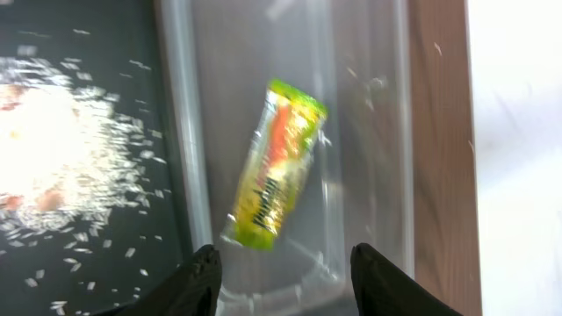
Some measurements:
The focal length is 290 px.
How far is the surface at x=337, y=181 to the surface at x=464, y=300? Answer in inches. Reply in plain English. Looks like 9.8 inches.
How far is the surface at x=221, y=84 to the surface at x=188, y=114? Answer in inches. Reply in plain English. Looks like 1.4 inches.
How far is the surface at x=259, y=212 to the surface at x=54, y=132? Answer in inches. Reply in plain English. Looks like 6.2 inches.
